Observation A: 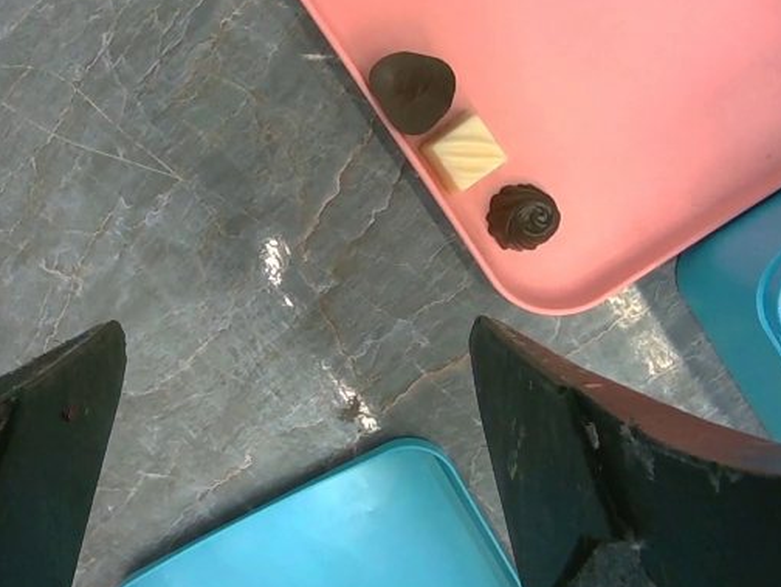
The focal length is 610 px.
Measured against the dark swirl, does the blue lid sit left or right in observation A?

Left

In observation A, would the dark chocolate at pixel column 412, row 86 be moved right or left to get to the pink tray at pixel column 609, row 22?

Right

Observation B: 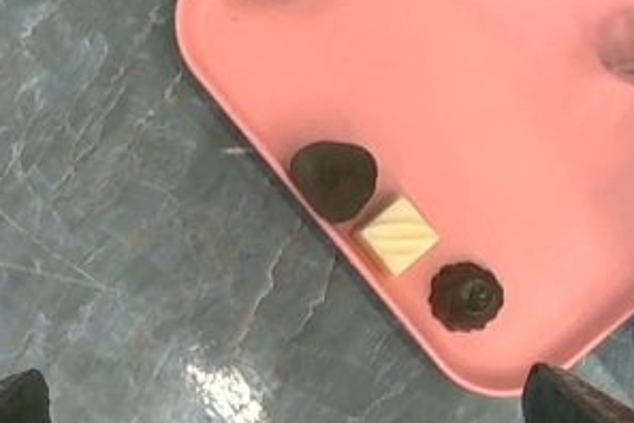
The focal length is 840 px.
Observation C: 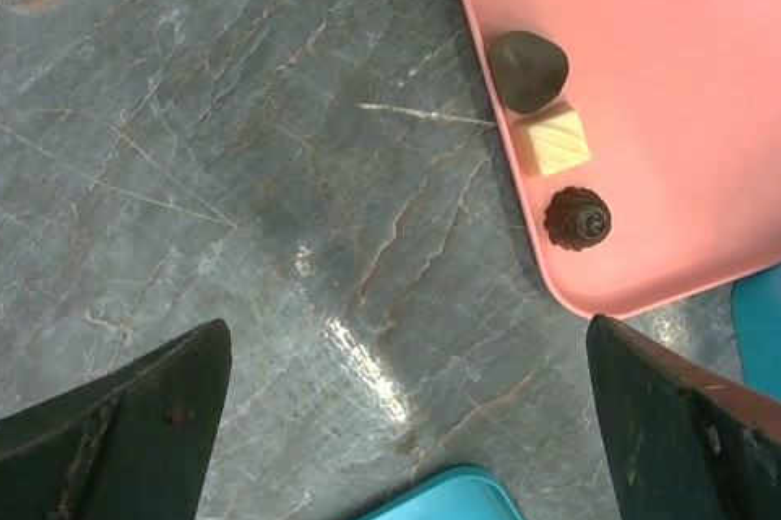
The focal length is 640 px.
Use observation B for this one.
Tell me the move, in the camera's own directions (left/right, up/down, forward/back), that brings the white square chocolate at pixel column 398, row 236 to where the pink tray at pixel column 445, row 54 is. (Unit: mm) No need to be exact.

Right by 21 millimeters, then up by 75 millimeters, then forward by 13 millimeters

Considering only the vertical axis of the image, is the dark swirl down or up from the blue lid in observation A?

Up

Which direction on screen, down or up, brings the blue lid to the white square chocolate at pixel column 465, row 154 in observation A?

Up

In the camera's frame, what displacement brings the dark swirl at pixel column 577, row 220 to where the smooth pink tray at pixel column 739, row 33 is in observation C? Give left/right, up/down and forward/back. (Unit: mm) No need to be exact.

Right by 76 millimeters, then up by 85 millimeters, then forward by 9 millimeters

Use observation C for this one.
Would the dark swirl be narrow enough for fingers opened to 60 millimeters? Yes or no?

Yes

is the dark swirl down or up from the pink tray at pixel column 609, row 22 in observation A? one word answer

Down

